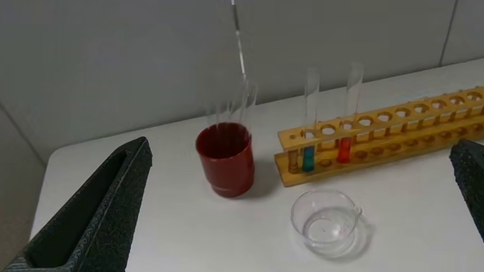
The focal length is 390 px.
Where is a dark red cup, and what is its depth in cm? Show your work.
Position in the image: (223, 140)
Edge pixels: (217, 124), (240, 194)
Apparent size = √((240 - 217)² + (194 - 124)²) = 74 px
Actual size ≈ 11.0 cm
Depth = focal length × actual size / apparent size = 390 × 11.0 / 74 = 58.0 cm
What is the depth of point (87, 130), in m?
0.720
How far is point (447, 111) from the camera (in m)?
0.564
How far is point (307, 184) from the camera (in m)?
0.597
